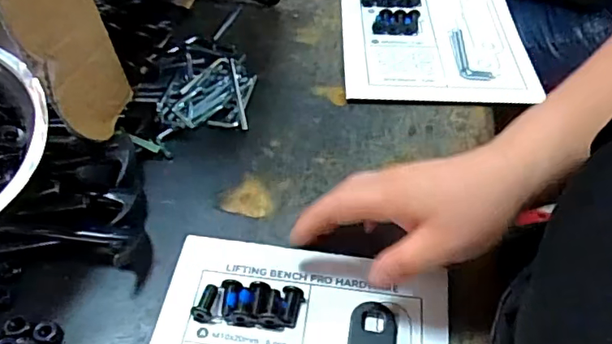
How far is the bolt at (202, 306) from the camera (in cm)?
36.1
